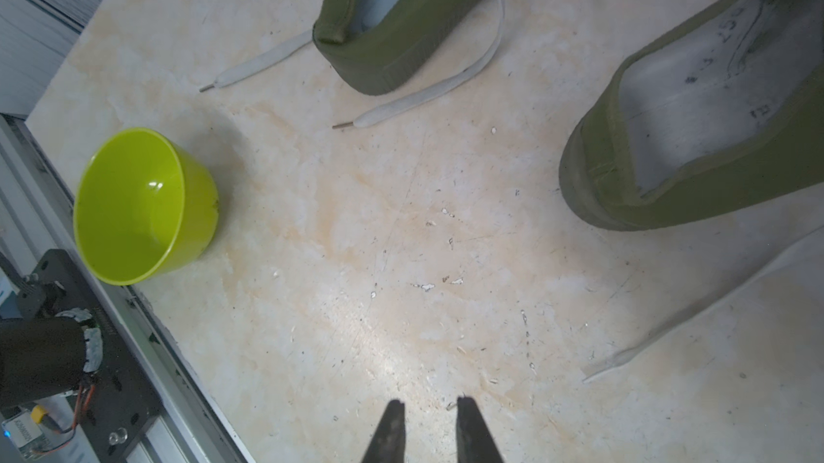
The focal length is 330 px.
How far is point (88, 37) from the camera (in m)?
0.355
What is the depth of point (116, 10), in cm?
34.8
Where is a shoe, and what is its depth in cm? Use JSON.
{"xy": [756, 105], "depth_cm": 18.1}
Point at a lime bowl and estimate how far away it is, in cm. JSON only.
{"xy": [147, 212], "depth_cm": 29.0}
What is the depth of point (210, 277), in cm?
28.3
